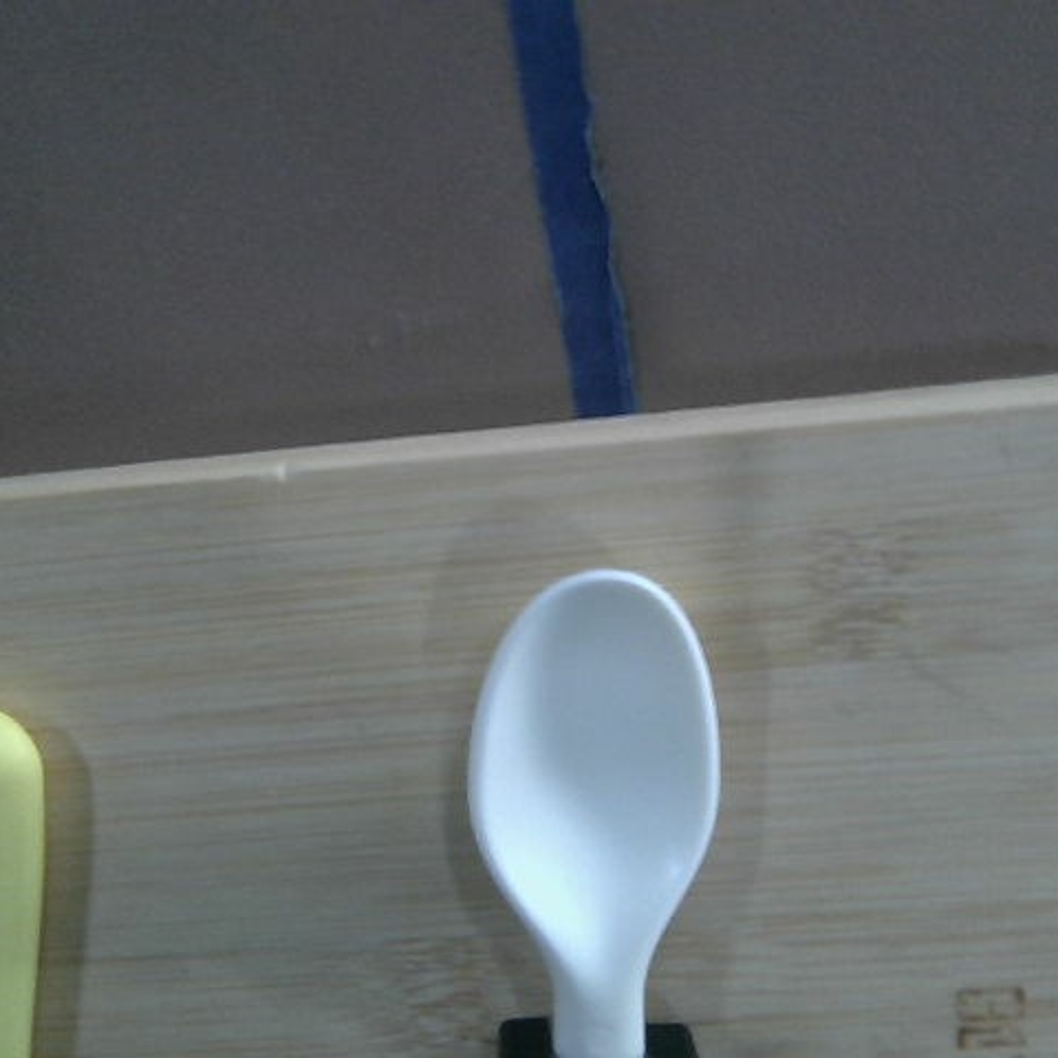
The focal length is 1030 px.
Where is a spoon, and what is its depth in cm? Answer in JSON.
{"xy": [596, 743], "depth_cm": 13.6}
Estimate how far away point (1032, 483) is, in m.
0.14
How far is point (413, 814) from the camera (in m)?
0.15
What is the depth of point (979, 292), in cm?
14.6
